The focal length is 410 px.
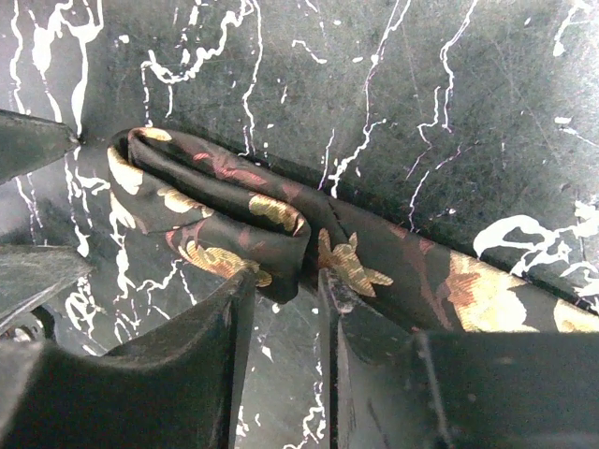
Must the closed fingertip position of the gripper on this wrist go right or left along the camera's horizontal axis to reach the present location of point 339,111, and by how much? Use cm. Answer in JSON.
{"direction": "right", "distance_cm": 1.9}

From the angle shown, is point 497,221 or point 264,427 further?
point 264,427

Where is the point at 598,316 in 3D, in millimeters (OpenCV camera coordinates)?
(89, 27, 118)

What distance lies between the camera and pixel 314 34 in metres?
0.128

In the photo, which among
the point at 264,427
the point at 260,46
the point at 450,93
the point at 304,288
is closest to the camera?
the point at 450,93

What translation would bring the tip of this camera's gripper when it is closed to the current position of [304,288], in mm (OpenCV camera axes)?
(8, 8, 20)

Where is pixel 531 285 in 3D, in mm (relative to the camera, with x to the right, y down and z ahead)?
(68, 18, 118)

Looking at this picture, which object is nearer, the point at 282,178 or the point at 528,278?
the point at 528,278

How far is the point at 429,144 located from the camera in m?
0.124

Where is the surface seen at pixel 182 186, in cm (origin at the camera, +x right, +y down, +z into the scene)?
(-4.4, -1.4, 15.2)

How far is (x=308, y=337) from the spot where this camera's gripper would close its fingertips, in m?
0.045

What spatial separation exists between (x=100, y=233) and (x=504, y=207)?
20.4 cm

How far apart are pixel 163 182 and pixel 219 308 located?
0.065 m

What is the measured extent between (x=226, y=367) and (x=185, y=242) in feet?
0.174

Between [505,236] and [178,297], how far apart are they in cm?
16.2

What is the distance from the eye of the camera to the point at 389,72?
0.398 ft

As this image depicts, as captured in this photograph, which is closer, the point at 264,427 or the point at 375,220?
the point at 375,220

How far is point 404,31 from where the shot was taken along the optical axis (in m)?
0.115

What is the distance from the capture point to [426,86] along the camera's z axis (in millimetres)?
118

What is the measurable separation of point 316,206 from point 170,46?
3.32 inches

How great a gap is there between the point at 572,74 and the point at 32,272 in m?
0.171

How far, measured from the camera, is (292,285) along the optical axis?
148 millimetres

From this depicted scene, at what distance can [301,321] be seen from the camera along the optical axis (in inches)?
7.04

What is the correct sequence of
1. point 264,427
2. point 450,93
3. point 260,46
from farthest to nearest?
point 264,427 → point 260,46 → point 450,93

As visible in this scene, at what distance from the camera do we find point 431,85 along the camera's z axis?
117 millimetres

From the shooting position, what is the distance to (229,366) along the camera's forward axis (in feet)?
0.389

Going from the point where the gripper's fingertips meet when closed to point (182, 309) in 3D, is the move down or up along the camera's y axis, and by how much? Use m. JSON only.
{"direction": "down", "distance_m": 0.026}
